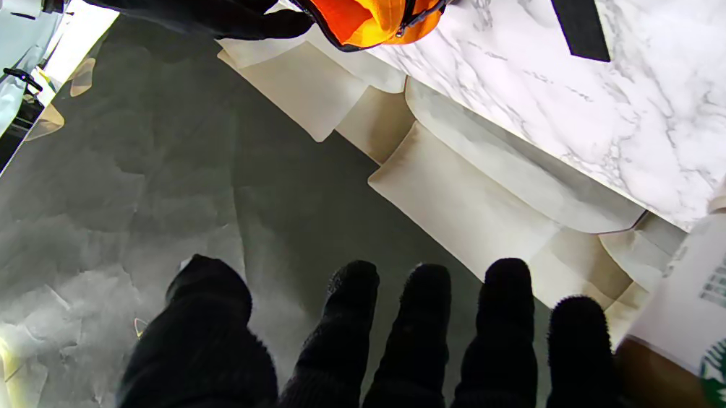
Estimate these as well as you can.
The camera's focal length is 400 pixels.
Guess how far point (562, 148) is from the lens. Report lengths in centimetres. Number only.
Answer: 37.5
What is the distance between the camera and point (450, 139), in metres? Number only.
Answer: 0.686
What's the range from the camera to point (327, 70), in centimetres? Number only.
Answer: 81.6
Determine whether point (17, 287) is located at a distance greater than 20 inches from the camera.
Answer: yes
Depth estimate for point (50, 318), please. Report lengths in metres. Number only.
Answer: 0.860
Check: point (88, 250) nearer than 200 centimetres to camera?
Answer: yes
